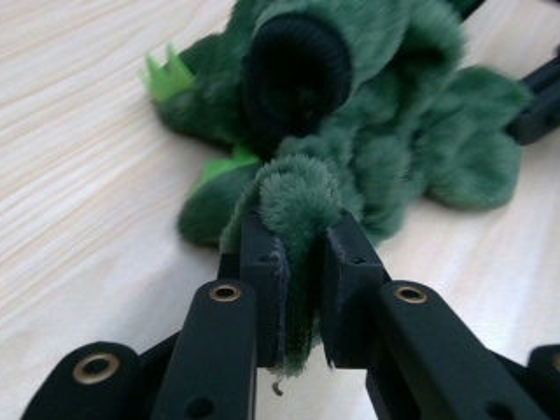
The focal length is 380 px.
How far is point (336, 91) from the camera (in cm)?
12.8
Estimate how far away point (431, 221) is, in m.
0.190
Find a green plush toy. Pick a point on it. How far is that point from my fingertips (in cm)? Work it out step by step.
Where the fingertips would meet: at (293, 235), depth ≈ 11.4 cm
Green plush toy: at (329, 86), depth ≈ 12.7 cm
Ahead = object depth - fingertip depth = 12.7 - 11.4 = 1.3 cm
Right of the fingertips ≈ 1.4 cm
Down from the fingertips ≈ -4.9 cm
Total distance = √(ahead² + right² + down²) = √(1.3² + 1.4² + (-4.9)²) = 5.3 cm
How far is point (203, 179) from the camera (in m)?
0.174
